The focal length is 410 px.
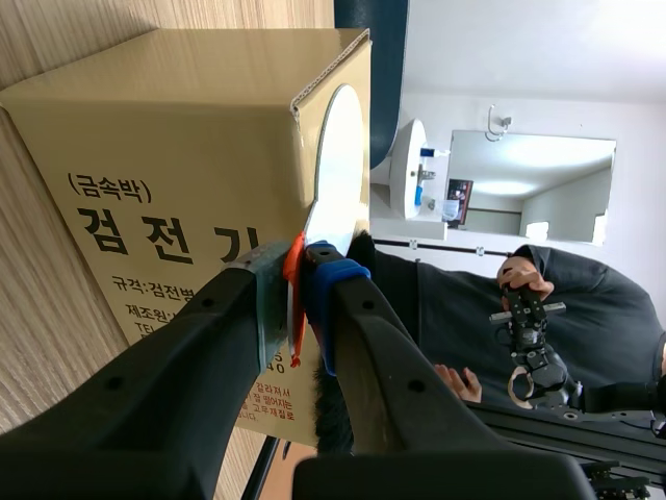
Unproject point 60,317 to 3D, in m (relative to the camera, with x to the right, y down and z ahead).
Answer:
(-0.114, 0.029, 0.165)

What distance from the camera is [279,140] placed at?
10.9 cm

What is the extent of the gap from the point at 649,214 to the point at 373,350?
276.8 cm

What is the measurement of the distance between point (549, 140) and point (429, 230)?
0.91m

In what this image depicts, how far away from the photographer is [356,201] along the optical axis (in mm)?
168

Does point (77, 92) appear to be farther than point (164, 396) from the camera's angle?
Yes

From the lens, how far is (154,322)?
178 millimetres

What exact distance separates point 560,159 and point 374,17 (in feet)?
7.81

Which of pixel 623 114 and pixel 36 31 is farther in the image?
pixel 623 114

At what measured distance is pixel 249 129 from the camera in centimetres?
10.8

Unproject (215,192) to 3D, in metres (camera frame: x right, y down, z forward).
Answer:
(-0.037, -0.017, 0.124)

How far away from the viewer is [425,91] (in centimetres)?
255.9

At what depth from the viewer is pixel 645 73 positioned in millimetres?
1957

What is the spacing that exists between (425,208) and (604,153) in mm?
1072

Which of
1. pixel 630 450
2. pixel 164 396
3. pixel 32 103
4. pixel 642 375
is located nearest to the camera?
pixel 164 396

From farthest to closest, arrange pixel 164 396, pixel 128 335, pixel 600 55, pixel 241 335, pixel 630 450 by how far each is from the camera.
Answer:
pixel 600 55 > pixel 630 450 > pixel 128 335 > pixel 241 335 > pixel 164 396

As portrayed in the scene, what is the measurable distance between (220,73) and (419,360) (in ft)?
0.35

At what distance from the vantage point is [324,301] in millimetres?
101

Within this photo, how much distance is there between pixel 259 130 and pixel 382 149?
0.51 meters

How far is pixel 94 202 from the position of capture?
14.0 centimetres

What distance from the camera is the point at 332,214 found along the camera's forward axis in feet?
0.47

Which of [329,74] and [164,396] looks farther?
[329,74]

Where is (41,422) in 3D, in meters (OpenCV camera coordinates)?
(-0.041, 0.024, 0.055)
